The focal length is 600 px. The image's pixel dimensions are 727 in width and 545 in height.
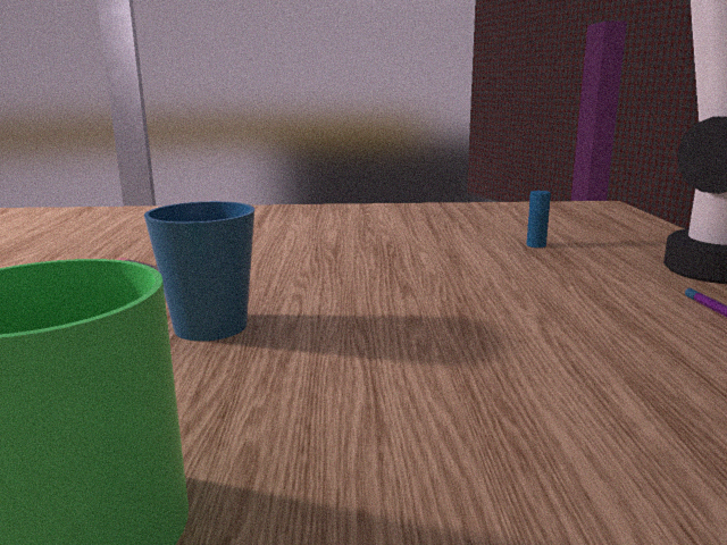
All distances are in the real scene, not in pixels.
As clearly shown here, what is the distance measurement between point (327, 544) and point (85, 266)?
16.2 centimetres

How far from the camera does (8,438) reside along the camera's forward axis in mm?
200

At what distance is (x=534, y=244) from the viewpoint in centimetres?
70.3

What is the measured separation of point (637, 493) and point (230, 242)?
30.0cm

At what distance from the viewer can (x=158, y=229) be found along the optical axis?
426 mm

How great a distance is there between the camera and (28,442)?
0.663 ft

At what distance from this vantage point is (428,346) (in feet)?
1.454

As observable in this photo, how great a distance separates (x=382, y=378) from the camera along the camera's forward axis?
39.6 cm

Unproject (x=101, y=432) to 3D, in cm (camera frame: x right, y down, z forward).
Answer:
(-9.2, 5.6, 21.4)

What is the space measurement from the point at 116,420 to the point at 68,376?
0.085 feet

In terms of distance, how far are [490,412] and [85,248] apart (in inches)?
21.89

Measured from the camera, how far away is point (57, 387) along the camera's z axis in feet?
0.660

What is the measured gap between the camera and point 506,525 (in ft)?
0.865

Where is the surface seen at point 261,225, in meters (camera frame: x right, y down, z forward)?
(-0.139, -0.065, 0.828)

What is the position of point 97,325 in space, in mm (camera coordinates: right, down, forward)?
(-90, 18, 205)

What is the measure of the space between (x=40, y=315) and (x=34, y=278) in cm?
1.7

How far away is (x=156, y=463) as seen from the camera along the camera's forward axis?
0.238m
